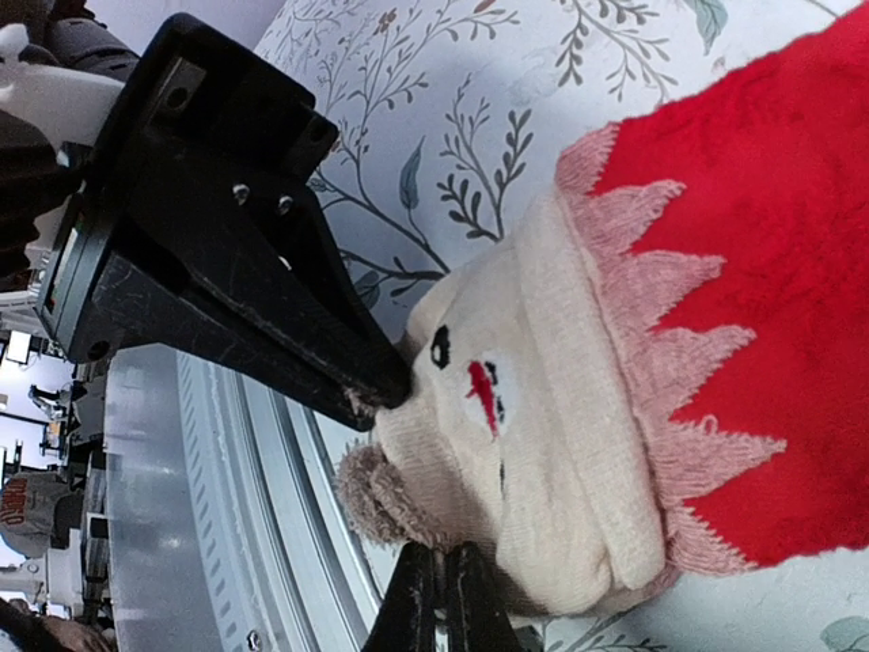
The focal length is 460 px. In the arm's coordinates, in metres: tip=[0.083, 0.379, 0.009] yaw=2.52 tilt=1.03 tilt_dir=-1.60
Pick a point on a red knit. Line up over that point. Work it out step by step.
Red knit: pixel (767, 150)
Where the gripper would land: (462, 556)
Error right in the image ≈ 0.082 m
Error up in the image ≈ 0.066 m
Image right, in the arm's axes = (cos(yaw), sin(yaw)) = (cos(2.52), sin(2.52)) = (-0.813, 0.582)
Image up, in the arm's axes = (-sin(yaw), cos(yaw)) = (-0.582, -0.813)
Move = error right · image right + error up · image up = 0.082 · (-0.813, 0.582) + 0.066 · (-0.582, -0.813) = (-0.105, -0.006) m
New position = tip + move = (0.083, 0.379) + (-0.105, -0.006) = (-0.022, 0.373) m
Length of the move = √((-0.105)² + (-0.006)²) = 0.105 m
Lined up already (within 0.02 m)? 0.105 ≥ 0.02, so no
